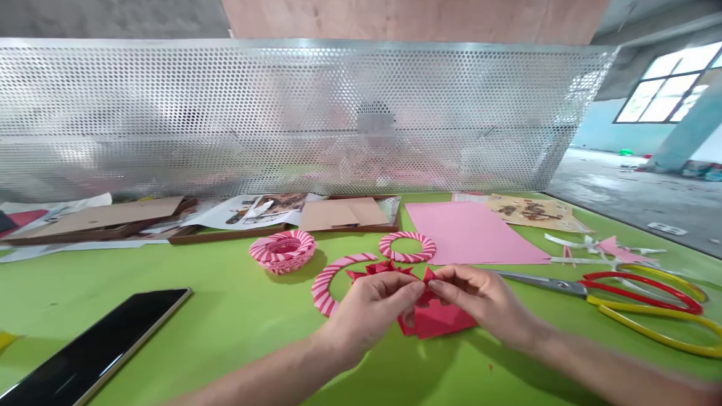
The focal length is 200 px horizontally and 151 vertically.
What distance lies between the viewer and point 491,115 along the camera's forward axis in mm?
916

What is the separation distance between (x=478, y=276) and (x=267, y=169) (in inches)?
38.31

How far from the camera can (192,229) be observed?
47.9 centimetres

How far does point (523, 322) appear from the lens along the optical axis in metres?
0.159

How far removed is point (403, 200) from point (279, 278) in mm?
413

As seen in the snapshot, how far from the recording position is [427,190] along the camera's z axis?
2.265 ft

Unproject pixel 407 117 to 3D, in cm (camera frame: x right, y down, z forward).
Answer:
(25.1, -61.3, 98.7)

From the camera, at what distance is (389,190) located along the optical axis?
71.7 cm

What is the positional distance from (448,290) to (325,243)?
295mm

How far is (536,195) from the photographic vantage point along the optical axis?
0.577m

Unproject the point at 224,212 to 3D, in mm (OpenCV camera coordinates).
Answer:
(-359, 34, 564)

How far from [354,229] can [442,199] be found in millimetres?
333

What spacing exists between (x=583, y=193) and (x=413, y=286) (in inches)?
137.96

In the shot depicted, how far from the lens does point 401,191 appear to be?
703mm

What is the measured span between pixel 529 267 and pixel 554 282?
0.135 feet

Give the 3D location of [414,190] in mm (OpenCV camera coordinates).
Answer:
(199, -62, 703)

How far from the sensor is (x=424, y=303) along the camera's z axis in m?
0.201

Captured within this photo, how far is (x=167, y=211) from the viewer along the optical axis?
55.3 centimetres
